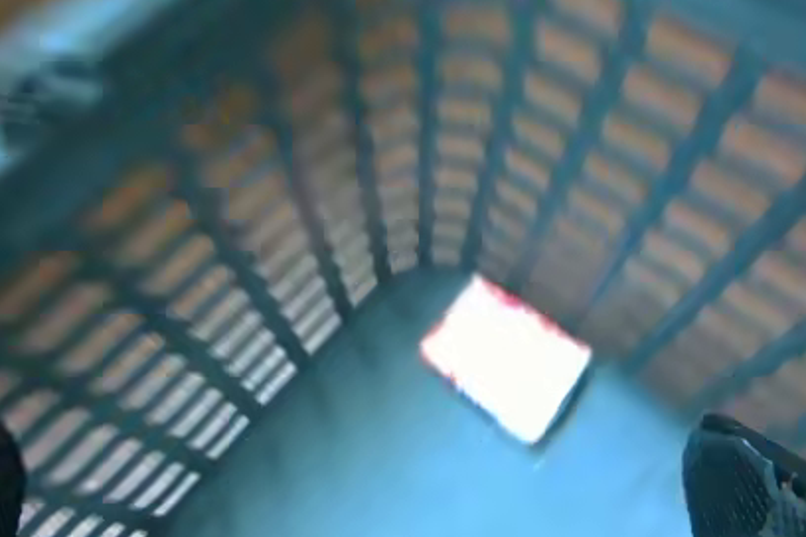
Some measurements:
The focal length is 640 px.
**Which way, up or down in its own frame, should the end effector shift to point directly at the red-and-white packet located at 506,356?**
Down.

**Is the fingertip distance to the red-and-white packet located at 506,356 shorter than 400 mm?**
Yes.

